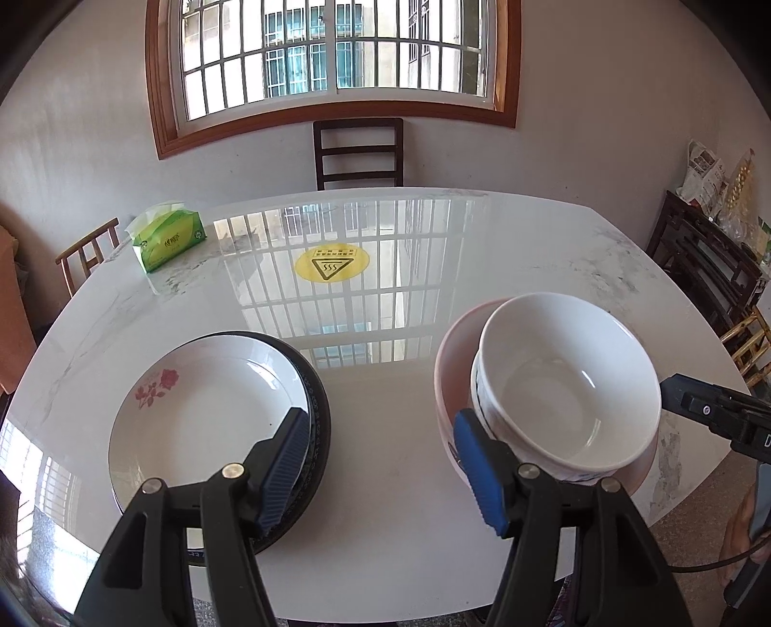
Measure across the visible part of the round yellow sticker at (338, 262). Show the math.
Physical span ≈ 10.1 cm
Opposite edges: (294, 265), (369, 260)
Span in pixels = √((369 − 294)² + (265 − 260)²) = 75 px
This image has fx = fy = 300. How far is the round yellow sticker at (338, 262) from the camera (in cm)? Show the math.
Distance = focal length × physical span ÷ span in pixels = 300 × 10.1 ÷ 75 = 40.4 cm
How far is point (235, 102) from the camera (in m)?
0.917
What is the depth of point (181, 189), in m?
0.962
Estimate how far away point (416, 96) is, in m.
0.936
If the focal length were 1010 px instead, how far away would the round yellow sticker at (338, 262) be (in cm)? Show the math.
Distance = focal length × physical span ÷ span in pixels = 1010 × 10.1 ÷ 75 = 136.0 cm
